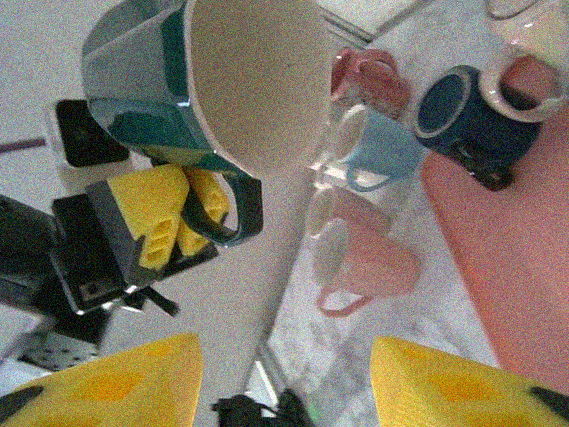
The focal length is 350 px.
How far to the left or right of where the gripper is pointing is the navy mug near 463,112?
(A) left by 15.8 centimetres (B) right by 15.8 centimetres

(B)

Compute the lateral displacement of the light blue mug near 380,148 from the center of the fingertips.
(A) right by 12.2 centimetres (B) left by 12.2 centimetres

(A)

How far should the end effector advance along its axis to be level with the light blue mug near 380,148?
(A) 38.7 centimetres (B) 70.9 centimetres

(A)

